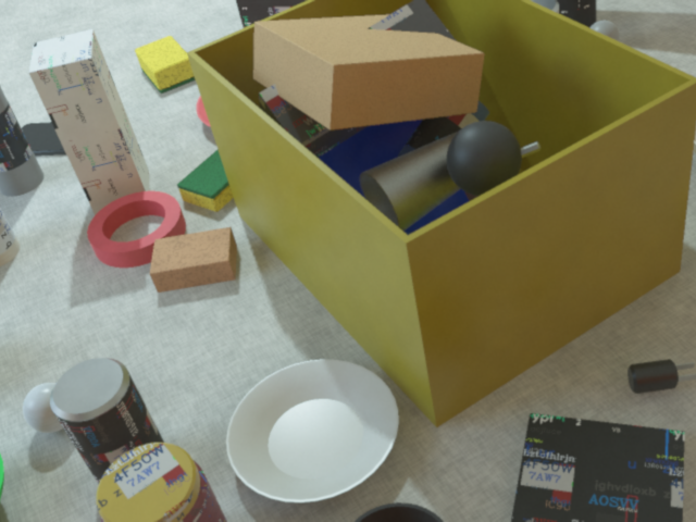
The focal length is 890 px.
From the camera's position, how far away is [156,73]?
1.293 meters

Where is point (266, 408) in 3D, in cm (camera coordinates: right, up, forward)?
(-7.5, -13.6, 82.6)

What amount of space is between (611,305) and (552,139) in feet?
0.679

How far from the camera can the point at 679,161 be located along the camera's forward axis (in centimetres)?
77.8

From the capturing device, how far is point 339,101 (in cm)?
77.1

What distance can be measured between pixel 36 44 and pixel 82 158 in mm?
138

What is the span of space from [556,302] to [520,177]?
159 millimetres

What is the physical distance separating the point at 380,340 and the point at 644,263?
26.1 centimetres

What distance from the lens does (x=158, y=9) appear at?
1536 mm

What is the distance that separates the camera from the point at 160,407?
2.836 ft

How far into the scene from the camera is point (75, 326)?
0.971m

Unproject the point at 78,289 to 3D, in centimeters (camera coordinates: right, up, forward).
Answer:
(-30.4, -3.3, 101.6)

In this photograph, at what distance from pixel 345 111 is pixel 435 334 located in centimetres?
21.2

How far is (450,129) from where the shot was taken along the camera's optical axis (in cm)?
90.1

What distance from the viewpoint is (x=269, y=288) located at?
3.160ft

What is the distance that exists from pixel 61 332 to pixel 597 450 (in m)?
0.571

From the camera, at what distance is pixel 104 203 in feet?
3.629

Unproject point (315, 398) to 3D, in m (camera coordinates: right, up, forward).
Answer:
(-0.030, -0.128, 0.833)
